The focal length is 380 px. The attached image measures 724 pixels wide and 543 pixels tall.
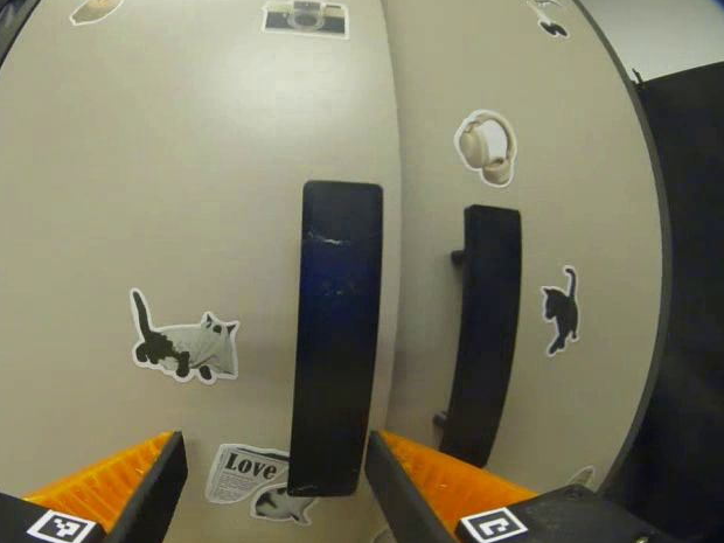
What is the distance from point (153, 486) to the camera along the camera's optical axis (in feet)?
0.288

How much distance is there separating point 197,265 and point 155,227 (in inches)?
1.07

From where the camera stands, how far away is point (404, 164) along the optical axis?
0.579 ft

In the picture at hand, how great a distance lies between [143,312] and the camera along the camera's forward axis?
137 mm

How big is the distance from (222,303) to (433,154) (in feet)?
0.431

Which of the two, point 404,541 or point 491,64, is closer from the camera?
point 404,541

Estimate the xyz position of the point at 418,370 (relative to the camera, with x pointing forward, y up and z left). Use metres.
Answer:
(0.176, -0.054, -0.029)

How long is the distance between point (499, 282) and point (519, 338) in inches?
2.17

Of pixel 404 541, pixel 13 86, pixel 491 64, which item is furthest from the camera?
pixel 491 64

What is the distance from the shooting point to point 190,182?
0.144m

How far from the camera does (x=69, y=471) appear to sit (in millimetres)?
121

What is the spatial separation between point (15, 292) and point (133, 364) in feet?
0.245

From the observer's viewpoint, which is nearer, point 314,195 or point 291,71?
point 314,195

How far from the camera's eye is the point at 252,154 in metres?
0.151

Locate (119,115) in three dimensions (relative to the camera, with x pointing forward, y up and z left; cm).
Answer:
(13.5, 8.7, 11.0)

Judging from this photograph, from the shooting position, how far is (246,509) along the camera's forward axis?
5.72 inches

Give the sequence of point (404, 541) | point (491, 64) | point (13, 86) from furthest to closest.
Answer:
point (491, 64) → point (13, 86) → point (404, 541)

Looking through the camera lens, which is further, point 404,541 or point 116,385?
point 116,385

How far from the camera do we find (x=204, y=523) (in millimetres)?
139

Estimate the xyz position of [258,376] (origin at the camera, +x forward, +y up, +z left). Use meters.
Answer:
(0.149, -0.051, 0.042)

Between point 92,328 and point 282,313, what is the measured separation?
86 millimetres

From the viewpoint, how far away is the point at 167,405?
0.138 metres

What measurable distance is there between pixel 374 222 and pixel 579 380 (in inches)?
7.66
